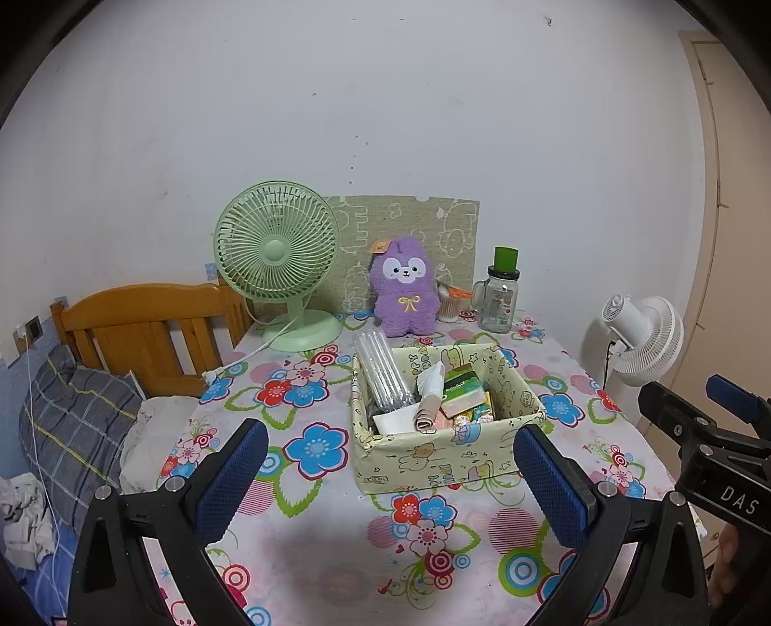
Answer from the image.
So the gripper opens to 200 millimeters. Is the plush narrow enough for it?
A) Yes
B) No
A) Yes

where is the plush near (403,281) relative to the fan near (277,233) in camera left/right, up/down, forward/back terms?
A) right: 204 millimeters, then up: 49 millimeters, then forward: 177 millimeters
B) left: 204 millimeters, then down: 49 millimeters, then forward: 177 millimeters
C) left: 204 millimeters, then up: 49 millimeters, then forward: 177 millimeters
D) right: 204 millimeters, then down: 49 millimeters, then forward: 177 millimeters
D) right: 204 millimeters, then down: 49 millimeters, then forward: 177 millimeters

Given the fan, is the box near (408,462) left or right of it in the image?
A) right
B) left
A) right

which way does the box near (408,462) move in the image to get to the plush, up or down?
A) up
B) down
A) up

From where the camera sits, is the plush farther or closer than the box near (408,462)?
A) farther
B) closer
A) farther

